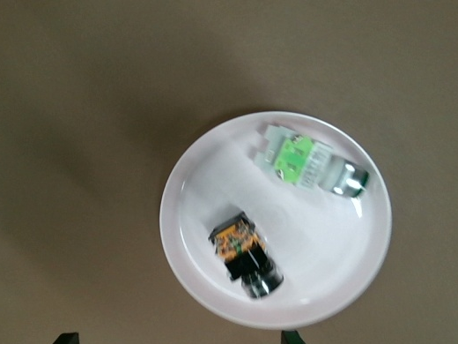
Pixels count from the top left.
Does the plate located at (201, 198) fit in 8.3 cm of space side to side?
No
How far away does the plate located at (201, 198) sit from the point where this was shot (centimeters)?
30 cm
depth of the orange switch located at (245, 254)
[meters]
0.28 m
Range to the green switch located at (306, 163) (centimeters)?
25 cm
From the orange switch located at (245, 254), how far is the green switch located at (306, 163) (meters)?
0.09 m
